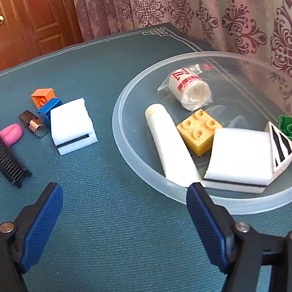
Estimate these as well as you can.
Figure out the depth difference between the black comb at pixel (5, 159) and the closer surface at (93, 275)
(Unit: centimetres)
6.8 centimeters

Figure out the depth difference between the surface at (1, 62) and the closer yellow brick at pixel (198, 131)
(Unit: centimetres)
93.3 centimeters

Figure out the depth difference between the surface at (205, 5) and the closer surface at (138, 243)
(Unit: centimetres)
14.9 centimeters

